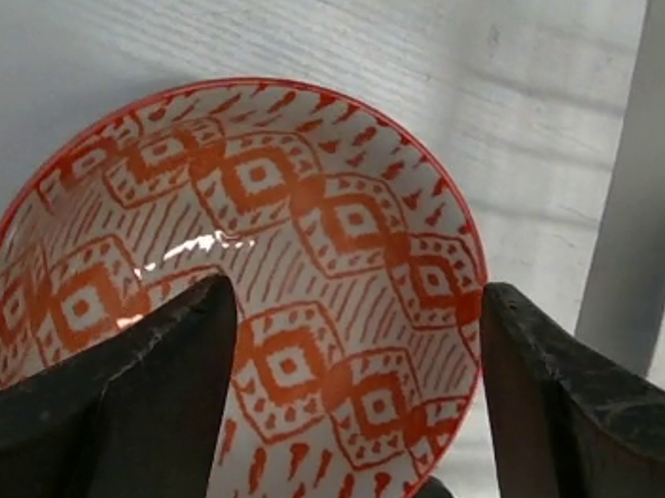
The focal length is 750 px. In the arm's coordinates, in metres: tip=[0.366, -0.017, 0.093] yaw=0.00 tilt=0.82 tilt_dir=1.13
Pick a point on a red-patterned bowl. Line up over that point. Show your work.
Red-patterned bowl: at (304, 211)
Going straight down, the gripper lands at: (281, 250)
Error right in the image ≈ 0.005 m
Error up in the image ≈ 0.010 m
Image right, in the arm's axes = (cos(yaw), sin(yaw)) = (cos(0.00), sin(0.00)) = (1.000, 0.000)
Image up, in the arm's axes = (-sin(yaw), cos(yaw)) = (0.000, 1.000)
Move = error right × image right + error up × image up = 0.005 × (1.000, 0.000) + 0.010 × (0.000, 1.000) = (0.005, 0.010) m
Target = tip + move = (0.366, -0.017) + (0.005, 0.010) = (0.371, -0.007) m
Distance to move = √(0.005² + 0.010²) = 0.011 m
Already lined up (within 0.02 m)? 0.011 < 0.02, so yes
